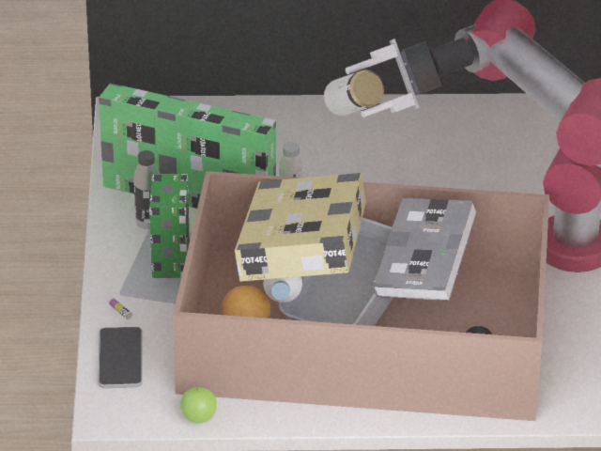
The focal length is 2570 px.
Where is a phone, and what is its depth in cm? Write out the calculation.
Pixel: (120, 357)
Edge pixels: (99, 357), (142, 357)
Span in the image = 142 − 99 = 43 px
Physical span ≈ 7.3 cm
Depth = focal length × physical span / span in the image = 2570 × 7.3 / 43 = 436.3 cm
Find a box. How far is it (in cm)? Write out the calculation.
Pixel: (179, 139)
Edge pixels: (100, 134), (275, 173)
Span in the image = √((275 − 100)² + (173 − 134)²) = 179 px
Physical span ≈ 33.1 cm
Depth = focal length × physical span / span in the image = 2570 × 33.1 / 179 = 475.2 cm
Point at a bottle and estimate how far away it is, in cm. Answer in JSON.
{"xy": [144, 187], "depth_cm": 458.7}
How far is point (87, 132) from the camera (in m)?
6.033
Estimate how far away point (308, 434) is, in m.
4.208
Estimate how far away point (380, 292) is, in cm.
431.2
